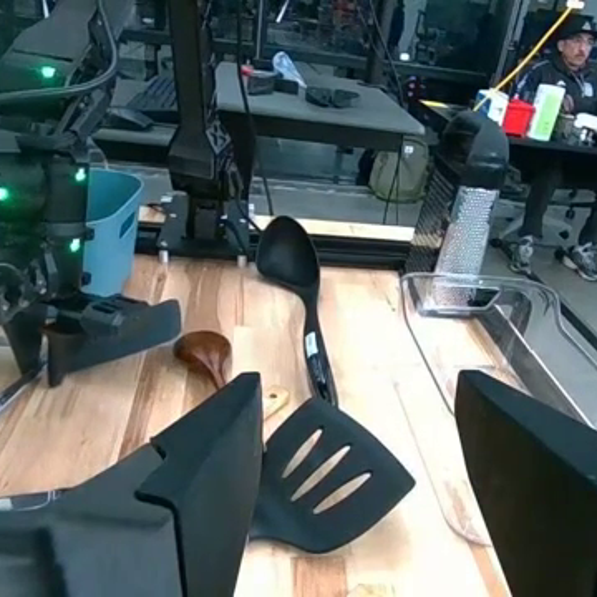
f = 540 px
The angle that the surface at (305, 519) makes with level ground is 19 degrees.
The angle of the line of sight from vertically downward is 61 degrees.
